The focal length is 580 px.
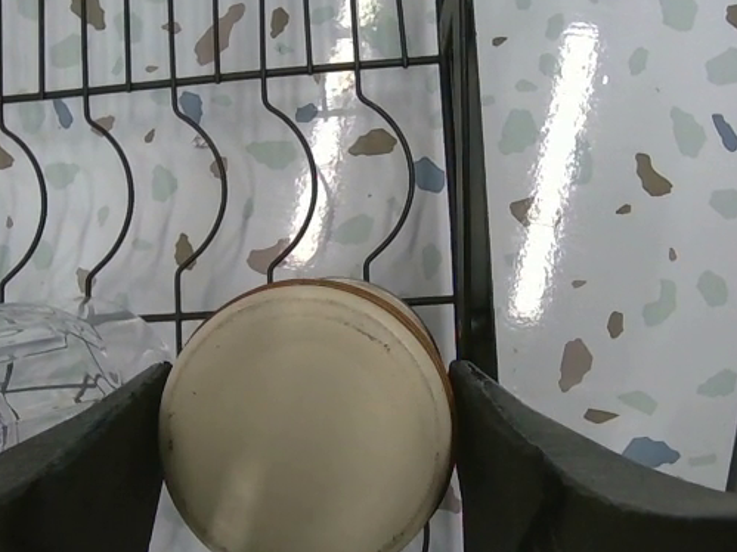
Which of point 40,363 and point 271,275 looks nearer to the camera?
point 40,363

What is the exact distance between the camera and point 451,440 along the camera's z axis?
0.375 ft

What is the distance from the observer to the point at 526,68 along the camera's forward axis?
236 mm

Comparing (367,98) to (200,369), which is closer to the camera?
(200,369)

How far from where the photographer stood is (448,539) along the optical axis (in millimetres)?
223

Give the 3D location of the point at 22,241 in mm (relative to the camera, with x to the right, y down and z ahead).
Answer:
(-148, -15, 240)

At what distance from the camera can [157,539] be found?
229 millimetres

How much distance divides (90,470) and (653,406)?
0.674 ft

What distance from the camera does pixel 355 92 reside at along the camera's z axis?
0.783ft

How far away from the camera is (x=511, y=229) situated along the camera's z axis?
232 millimetres

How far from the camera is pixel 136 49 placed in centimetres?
24.4

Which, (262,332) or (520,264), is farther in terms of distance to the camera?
(520,264)

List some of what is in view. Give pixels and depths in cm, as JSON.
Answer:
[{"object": "tan cup", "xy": [306, 458], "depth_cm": 11.0}]

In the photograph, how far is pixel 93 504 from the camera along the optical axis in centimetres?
9.5

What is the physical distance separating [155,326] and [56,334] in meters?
0.059

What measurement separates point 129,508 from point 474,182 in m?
0.119

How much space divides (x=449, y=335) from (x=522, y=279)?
1.43 inches

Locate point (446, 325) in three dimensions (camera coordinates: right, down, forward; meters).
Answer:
(0.031, 0.020, 0.230)
